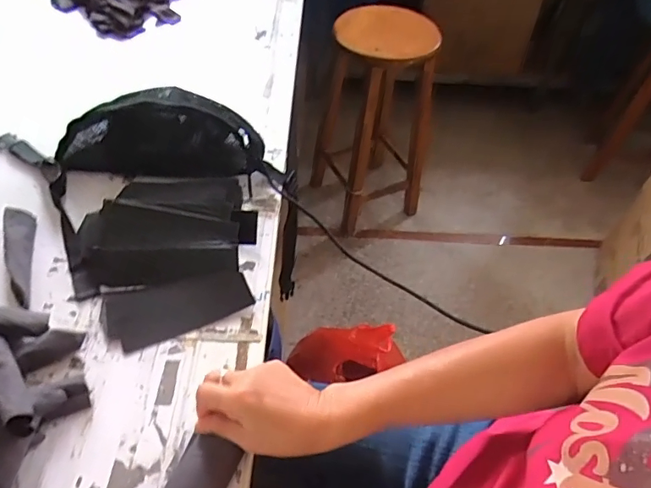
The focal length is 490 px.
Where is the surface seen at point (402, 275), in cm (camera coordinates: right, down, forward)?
(26.8, 11.2, 169.3)

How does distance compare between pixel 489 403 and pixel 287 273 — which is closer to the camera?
pixel 489 403

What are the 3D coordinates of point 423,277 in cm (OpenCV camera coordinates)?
(34.2, 11.9, 171.0)

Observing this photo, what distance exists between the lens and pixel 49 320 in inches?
21.39

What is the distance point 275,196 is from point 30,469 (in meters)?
0.42

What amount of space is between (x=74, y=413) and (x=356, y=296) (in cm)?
107.8

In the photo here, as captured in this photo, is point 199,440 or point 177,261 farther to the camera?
point 177,261

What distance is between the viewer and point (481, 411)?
42.0cm

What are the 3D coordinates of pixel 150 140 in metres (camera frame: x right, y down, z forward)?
(-0.245, -0.144, 0.701)

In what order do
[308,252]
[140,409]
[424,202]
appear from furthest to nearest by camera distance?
[424,202], [308,252], [140,409]

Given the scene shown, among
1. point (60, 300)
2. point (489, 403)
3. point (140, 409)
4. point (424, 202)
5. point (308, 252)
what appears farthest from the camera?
point (424, 202)

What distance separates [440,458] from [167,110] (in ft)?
1.81

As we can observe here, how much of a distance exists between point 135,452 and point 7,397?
0.397 ft

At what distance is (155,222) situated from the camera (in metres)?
0.59

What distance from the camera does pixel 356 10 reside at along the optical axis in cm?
128.9

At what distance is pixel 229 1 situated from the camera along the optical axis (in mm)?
1032

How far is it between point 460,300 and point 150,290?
134.9cm

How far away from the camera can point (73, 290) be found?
0.57 metres

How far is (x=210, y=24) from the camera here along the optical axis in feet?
3.23

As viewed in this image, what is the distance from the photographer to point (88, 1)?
97.8cm

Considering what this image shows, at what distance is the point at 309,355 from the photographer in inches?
46.98

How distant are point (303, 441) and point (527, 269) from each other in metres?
1.48

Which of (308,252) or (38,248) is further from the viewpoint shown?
(308,252)
